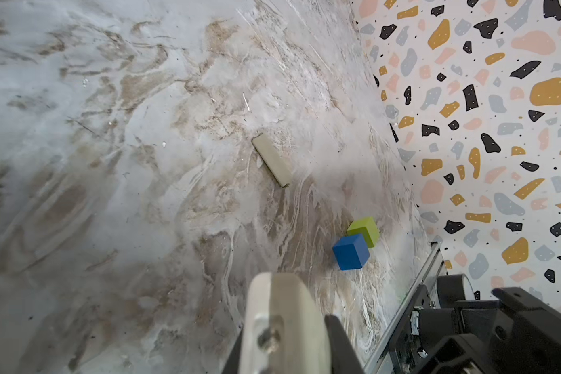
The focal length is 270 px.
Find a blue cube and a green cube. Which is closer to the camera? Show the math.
Blue cube: pixel (351, 248), depth ≈ 32.4 cm
Green cube: pixel (362, 226), depth ≈ 35.9 cm
Depths: 32.4 < 35.9
Closer: blue cube
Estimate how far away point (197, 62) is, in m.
0.255
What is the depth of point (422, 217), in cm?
71.9
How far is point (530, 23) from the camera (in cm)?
56.2
